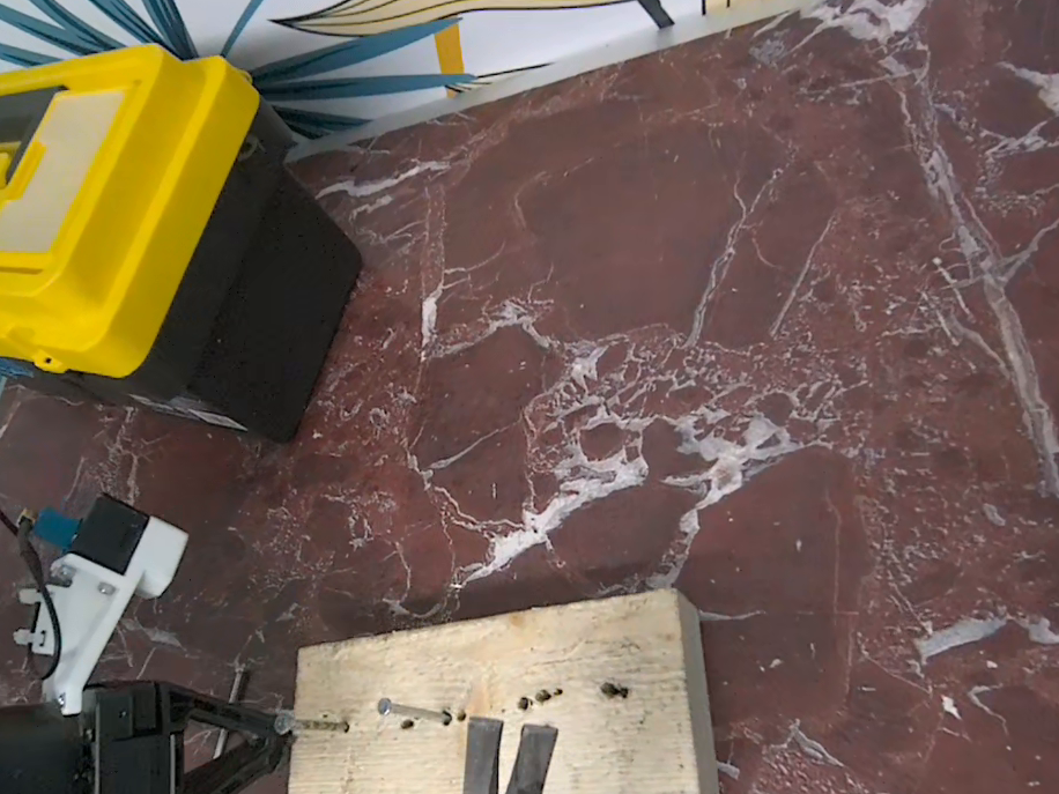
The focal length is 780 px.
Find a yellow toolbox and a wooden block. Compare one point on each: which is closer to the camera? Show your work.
Yellow toolbox: pixel (86, 190), depth ≈ 38.9 cm
Wooden block: pixel (634, 757), depth ≈ 31.4 cm
Depths: 31.4 < 38.9
Closer: wooden block
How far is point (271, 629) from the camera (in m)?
0.47
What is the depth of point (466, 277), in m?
0.50
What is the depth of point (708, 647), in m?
0.35
